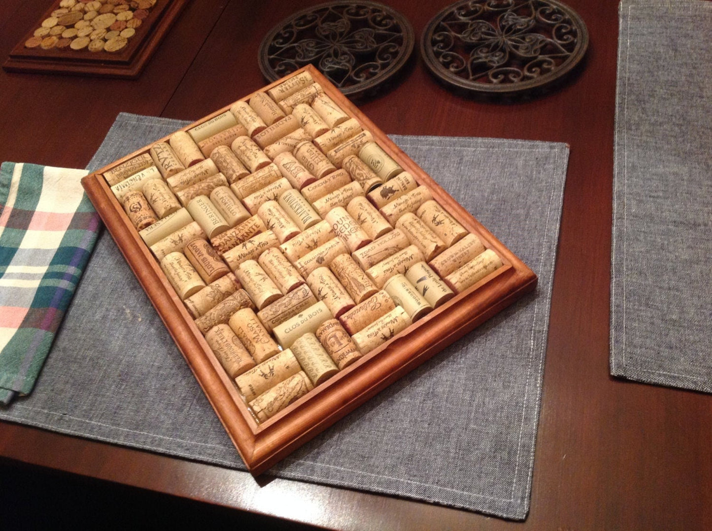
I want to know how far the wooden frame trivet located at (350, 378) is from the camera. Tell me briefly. I'd say 631 millimetres.
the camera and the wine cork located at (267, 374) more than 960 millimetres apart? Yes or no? no
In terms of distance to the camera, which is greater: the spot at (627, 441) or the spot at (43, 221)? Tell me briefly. The spot at (43, 221), by depth.
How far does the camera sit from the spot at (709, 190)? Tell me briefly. I'd say 714 millimetres.
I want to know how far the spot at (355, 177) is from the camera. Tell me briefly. 738 millimetres from the camera.
